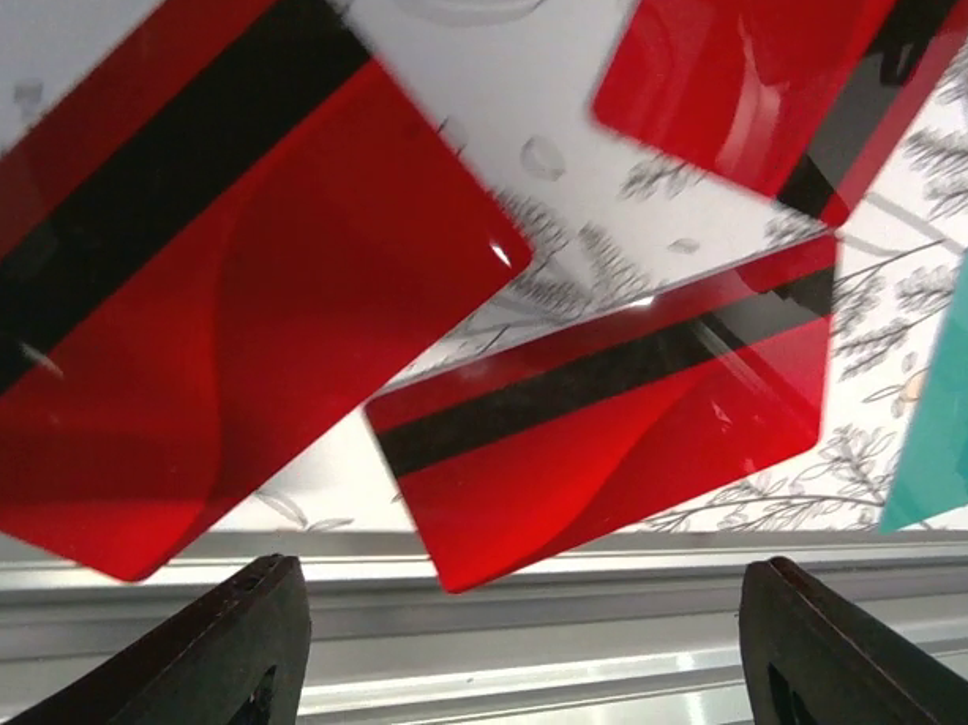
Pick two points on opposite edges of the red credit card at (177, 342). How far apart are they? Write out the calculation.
Real span ≈ 5.5 cm
Opposite edges: (13, 148), (280, 465)
Span in pixels = √((280 - 13)² + (465 - 148)²) = 414 px
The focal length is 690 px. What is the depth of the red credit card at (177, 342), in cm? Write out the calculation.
Distance from the camera = focal length × real span / span in pixels = 690 × 5.5 / 414 = 9.2 cm
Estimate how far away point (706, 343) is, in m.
0.121
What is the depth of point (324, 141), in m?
0.083
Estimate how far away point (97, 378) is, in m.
0.090
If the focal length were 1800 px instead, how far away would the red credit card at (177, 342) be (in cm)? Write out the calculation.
Distance from the camera = focal length × real span / span in pixels = 1800 × 5.5 / 414 = 23.9 cm
